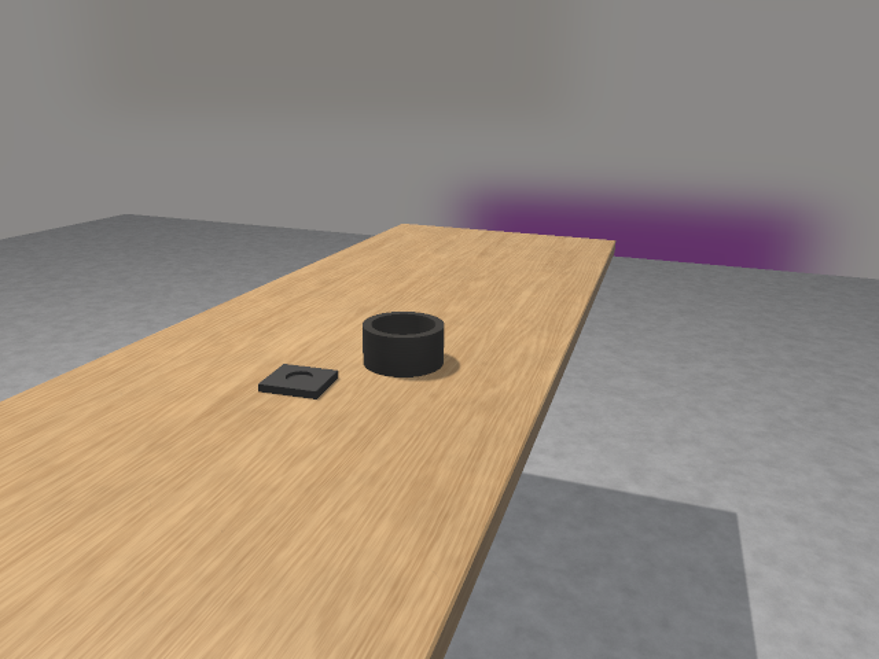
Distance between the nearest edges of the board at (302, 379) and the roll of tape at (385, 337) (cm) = 4.0
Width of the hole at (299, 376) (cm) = 3.0
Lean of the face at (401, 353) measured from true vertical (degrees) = 0
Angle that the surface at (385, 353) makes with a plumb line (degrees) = 0
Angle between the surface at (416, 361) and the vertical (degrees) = 0
